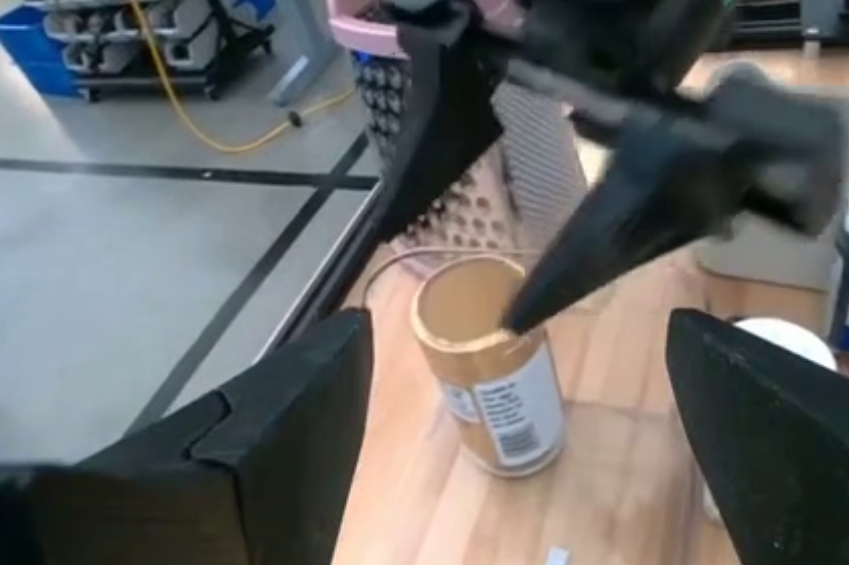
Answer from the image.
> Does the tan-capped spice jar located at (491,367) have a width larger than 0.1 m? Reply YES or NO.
NO
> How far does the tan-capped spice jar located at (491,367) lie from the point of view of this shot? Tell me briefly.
The camera is 0.283 m from the tan-capped spice jar located at (491,367).
